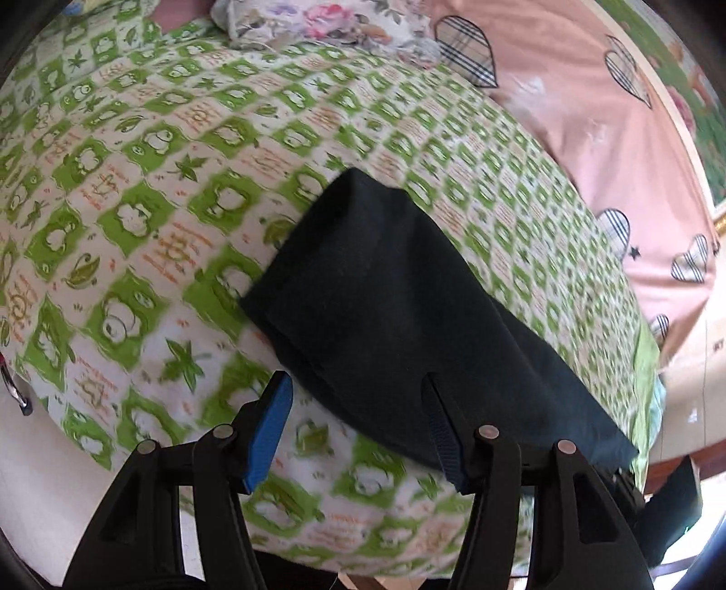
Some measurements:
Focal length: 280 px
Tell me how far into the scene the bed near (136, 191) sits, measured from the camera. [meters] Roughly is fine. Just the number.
0.13
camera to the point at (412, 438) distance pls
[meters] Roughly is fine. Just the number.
0.15
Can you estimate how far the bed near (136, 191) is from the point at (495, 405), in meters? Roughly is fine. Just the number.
0.28
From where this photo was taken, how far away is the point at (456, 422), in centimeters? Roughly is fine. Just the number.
8
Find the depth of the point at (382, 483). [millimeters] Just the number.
140
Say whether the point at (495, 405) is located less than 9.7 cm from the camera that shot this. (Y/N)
N
